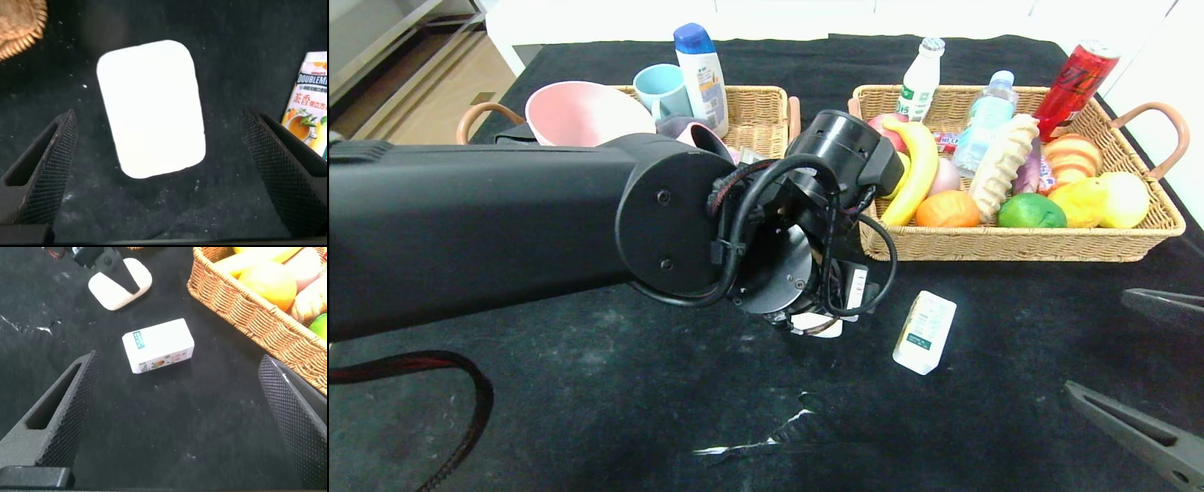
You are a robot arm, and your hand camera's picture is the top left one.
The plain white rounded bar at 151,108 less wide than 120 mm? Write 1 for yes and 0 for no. 1
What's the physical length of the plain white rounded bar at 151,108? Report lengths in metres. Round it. Approx. 0.09 m
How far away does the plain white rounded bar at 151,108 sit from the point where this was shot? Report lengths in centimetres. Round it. Approx. 14 cm
